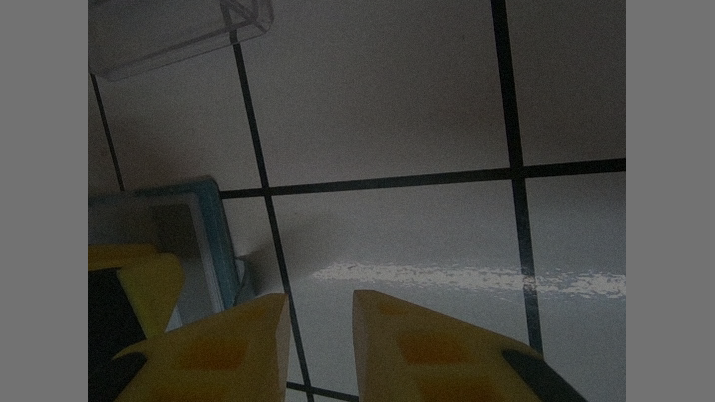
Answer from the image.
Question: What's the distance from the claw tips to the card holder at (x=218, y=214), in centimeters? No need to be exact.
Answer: 11

